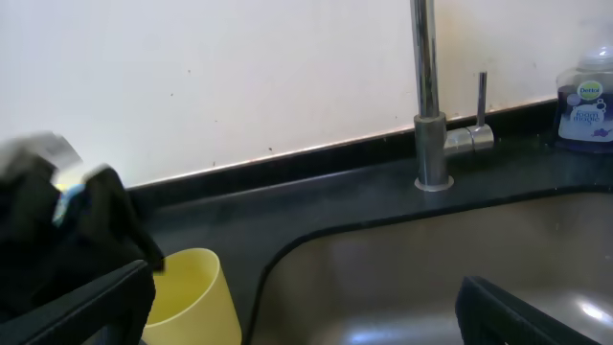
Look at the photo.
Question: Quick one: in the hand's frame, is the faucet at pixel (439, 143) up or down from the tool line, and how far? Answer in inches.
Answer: 2.7 inches down

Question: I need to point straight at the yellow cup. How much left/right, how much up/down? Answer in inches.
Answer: 3.1 inches left, 4.2 inches down

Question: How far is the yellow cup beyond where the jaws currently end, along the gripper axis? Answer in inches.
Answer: approx. 2.8 inches

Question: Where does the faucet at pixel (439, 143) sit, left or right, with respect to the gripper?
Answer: right

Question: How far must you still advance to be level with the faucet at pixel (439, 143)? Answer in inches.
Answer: approx. 11.2 inches

